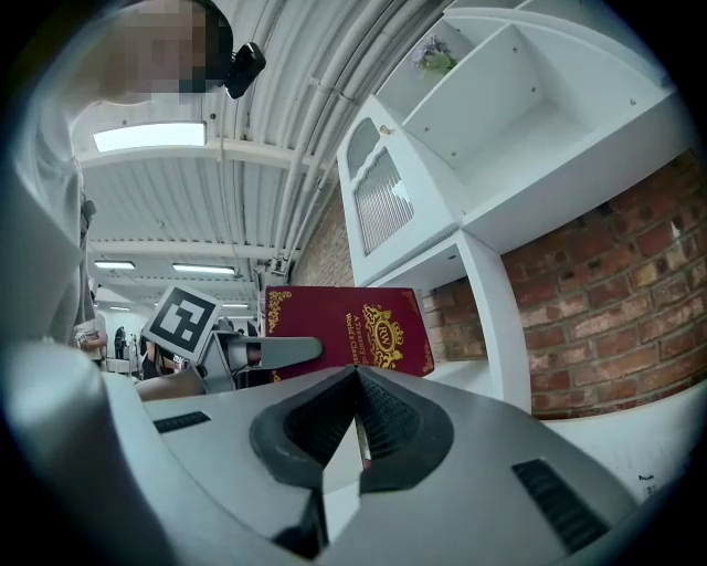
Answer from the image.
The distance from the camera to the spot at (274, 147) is 1.29 meters.
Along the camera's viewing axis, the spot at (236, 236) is 2.42 meters out.
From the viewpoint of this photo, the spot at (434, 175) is 0.25 meters away.
